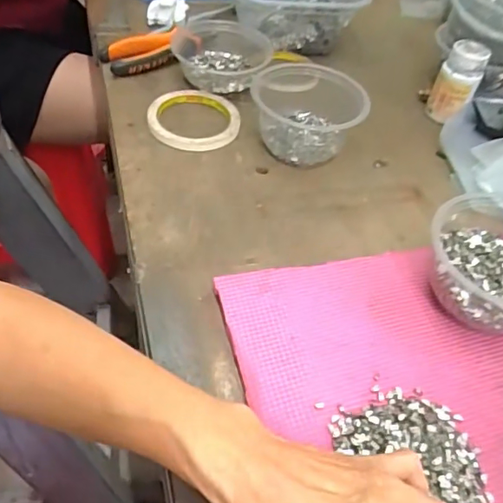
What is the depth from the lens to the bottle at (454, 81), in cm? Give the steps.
Edge pixels: (475, 41), (439, 123)
Real span parallel to the image plane ≈ 10.2 cm
Span in the image = √((475 − 439)² + (123 − 41)²) = 90 px
Focal length ≈ 520 px
Depth = focal length × real span ÷ span in the image = 520 × 10.2 ÷ 90 = 58.9 cm
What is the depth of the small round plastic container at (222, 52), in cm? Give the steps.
Edge pixels: (171, 50), (274, 50)
Real span parallel to the image plane ≈ 12.2 cm
Span in the image = 274 − 171 = 103 px
Depth = focal length × real span ÷ span in the image = 520 × 12.2 ÷ 103 = 61.6 cm
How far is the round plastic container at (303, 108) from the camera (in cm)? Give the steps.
Edge pixels: (253, 100), (370, 100)
Real span parallel to the image plane ≈ 12.6 cm
Span in the image = 370 − 253 = 117 px
Depth = focal length × real span ÷ span in the image = 520 × 12.6 ÷ 117 = 56.0 cm
